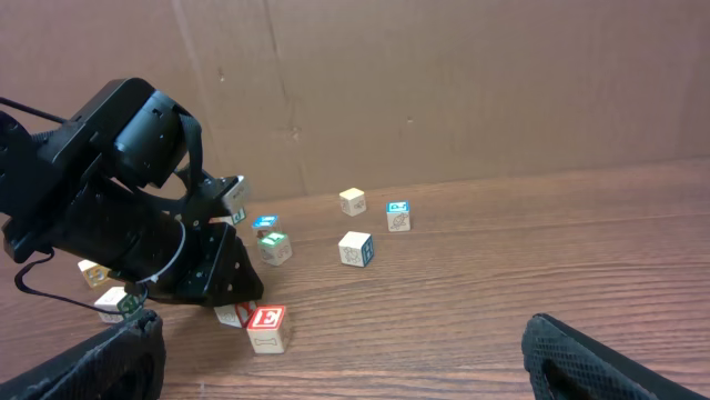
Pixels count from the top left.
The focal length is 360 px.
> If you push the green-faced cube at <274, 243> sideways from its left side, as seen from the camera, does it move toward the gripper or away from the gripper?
toward the gripper
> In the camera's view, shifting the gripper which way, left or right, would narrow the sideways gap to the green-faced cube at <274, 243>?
left
